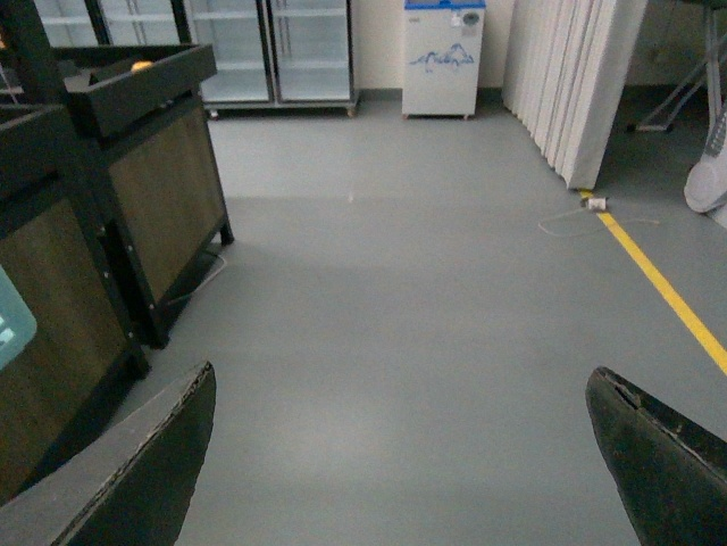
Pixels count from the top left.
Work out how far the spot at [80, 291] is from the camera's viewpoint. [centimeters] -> 98.6 centimeters.
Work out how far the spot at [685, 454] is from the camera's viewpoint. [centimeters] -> 7.3 centimeters.
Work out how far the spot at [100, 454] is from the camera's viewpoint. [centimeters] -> 7.0 centimeters.
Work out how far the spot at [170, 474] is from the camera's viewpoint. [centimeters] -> 8.0 centimeters.
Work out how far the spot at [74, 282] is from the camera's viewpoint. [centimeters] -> 96.7 centimeters.
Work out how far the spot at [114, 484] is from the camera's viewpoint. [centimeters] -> 6.5 centimeters.
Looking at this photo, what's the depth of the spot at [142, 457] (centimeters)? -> 7.1 centimeters.
